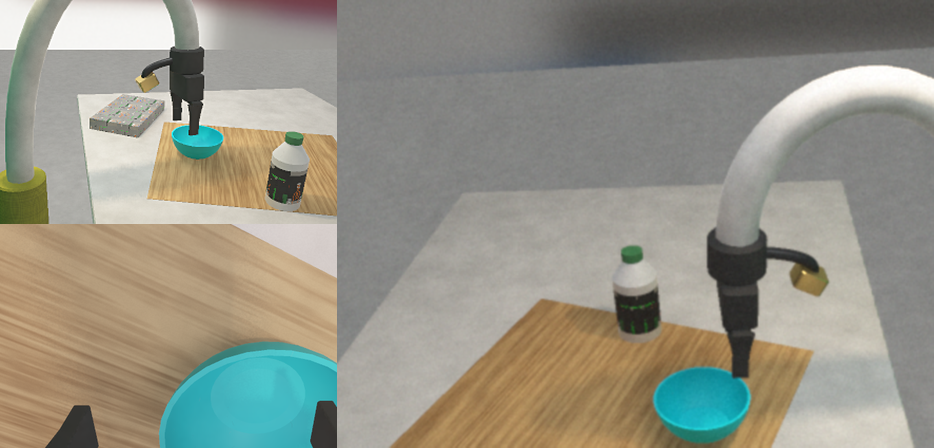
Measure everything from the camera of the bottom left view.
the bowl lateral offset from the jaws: right 3.8 cm
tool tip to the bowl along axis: 7.9 cm
